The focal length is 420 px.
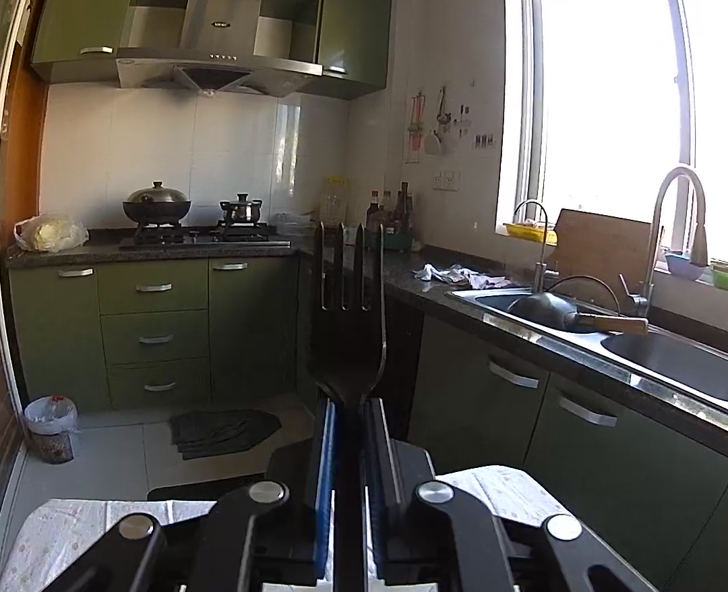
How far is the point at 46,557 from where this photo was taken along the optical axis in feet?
0.781

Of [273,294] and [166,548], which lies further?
[273,294]

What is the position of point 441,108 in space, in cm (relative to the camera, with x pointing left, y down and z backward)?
(-36.0, -85.3, -173.9)

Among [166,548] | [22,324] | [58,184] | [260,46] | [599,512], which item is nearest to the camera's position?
[166,548]

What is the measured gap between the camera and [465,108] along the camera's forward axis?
1.621 m

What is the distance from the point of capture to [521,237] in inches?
56.47

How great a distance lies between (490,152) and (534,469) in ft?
4.042

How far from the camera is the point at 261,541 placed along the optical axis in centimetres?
6.6

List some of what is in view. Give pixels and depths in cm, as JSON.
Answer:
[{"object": "sink", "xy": [675, 362], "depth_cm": 80.8}, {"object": "black fork", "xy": [351, 342], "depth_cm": 13.3}]

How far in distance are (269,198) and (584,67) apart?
1712mm

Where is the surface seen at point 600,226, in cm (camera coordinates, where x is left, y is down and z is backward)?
(-74.5, -22.2, -114.7)

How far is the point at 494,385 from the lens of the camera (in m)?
0.836

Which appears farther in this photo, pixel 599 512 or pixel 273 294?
pixel 273 294

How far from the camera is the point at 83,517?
0.305 m

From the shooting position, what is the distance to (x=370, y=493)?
0.080 m

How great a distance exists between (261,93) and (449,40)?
1.047 m

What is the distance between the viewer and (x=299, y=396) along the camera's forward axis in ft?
6.386

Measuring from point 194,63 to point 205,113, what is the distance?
0.456 m
